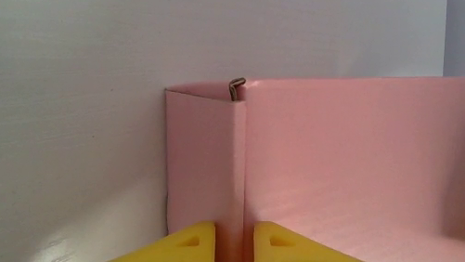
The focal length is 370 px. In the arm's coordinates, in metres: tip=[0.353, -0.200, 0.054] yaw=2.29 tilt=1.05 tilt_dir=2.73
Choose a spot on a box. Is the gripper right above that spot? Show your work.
Box: pixel (356, 163)
Going straight down, the gripper lands at: (140, 211)
Gap right in the picture ≈ 0.027 m
Gap up in the picture ≈ 0.017 m
Picture right, in the arm's axes = (cos(yaw), sin(yaw)) = (cos(2.29), sin(2.29)) = (-0.659, 0.752)
Picture up, in the arm's axes = (-sin(yaw), cos(yaw)) = (-0.752, -0.659)
Move = gap right × picture right + gap up × picture up = 0.027 × (-0.659, 0.752) + 0.017 × (-0.752, -0.659) = (-0.031, 0.009) m
Target = tip + move = (0.353, -0.200) + (-0.031, 0.009) = (0.322, -0.191) m
Length of the move = √((-0.031)² + 0.009²) = 0.032 m
Lined up (within 0.02 m)? 0.032 ≥ 0.02, so no
